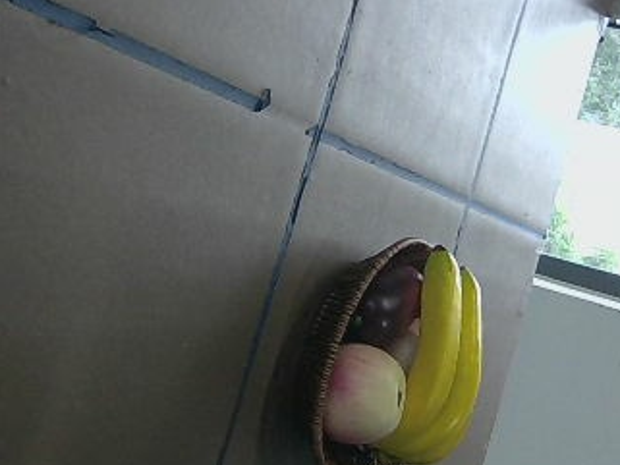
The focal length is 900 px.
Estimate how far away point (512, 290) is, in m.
1.30
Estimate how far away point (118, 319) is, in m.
0.54
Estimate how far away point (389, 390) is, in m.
0.73
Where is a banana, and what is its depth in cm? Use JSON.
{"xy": [429, 379], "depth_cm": 76.7}
